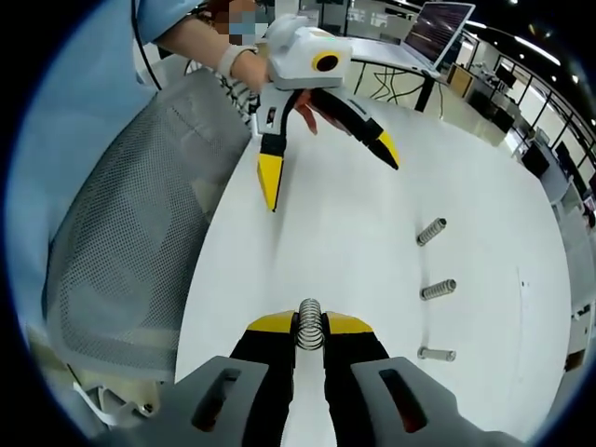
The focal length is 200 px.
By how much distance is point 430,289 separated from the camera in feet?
0.63

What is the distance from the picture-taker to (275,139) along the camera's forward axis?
15.9 centimetres

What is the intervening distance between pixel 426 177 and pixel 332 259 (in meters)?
0.23

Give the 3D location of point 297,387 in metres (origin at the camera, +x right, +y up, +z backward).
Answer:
(-0.009, -0.170, -0.159)

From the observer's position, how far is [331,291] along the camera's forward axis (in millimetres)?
212

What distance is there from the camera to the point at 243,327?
19.0 cm

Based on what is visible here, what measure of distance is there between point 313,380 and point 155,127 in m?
0.36

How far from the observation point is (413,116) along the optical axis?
0.41 meters

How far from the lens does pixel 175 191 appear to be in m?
0.22

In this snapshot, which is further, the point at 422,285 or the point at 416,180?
the point at 416,180

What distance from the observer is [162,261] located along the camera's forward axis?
0.20 metres

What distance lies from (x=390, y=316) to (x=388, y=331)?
19mm

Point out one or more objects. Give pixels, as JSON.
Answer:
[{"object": "mesh chair", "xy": [122, 252]}]

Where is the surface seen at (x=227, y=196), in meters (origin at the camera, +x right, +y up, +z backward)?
(-0.114, 0.045, -0.270)

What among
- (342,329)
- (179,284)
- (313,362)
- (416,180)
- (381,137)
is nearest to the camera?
(342,329)

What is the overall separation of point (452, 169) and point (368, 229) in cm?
27.0

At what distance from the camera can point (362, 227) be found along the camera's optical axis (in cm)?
25.0
